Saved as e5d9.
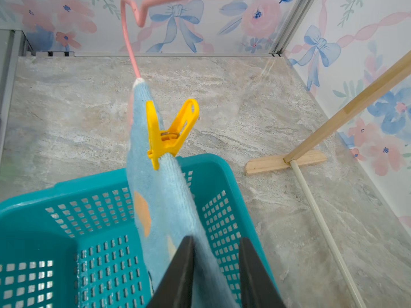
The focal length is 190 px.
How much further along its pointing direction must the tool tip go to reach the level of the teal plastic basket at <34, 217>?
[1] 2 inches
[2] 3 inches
2
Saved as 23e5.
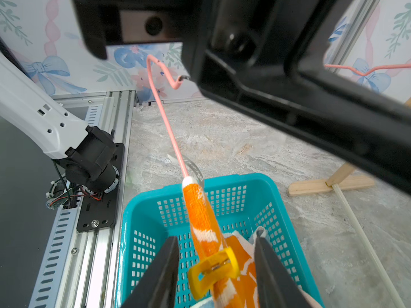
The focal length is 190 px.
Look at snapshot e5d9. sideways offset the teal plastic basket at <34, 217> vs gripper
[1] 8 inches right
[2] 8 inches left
2
